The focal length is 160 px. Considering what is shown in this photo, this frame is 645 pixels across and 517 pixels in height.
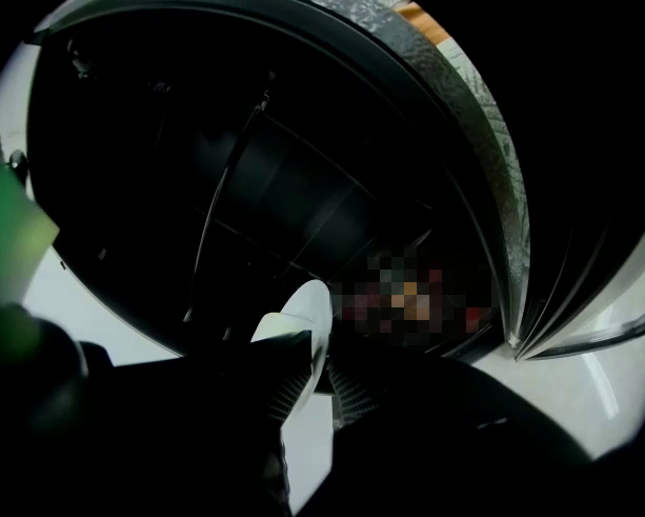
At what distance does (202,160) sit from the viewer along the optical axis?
0.27m

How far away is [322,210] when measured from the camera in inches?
13.66

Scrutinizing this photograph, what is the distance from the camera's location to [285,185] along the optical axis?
0.32 meters

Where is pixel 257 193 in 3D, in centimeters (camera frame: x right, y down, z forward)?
(-14.4, -14.4, 32.1)

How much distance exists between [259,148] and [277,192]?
9.7 centimetres

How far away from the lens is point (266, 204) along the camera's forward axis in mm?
337

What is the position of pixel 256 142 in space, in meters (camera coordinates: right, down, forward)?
(-0.131, -0.231, 0.261)

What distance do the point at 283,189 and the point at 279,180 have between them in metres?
0.02

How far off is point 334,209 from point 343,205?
0.02m

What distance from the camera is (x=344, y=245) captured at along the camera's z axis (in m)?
0.40

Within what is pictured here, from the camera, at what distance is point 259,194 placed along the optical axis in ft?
1.06

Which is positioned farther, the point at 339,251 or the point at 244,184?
the point at 339,251

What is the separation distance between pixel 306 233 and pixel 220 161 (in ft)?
0.84

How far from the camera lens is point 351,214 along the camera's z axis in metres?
0.35

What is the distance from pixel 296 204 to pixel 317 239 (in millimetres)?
99

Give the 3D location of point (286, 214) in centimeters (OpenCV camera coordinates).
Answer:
(-8.2, -10.1, 35.2)

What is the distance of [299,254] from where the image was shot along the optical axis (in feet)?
1.35

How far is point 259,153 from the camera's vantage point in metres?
0.27

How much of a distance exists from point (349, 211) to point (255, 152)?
9.37 inches

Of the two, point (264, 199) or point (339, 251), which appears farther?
point (339, 251)
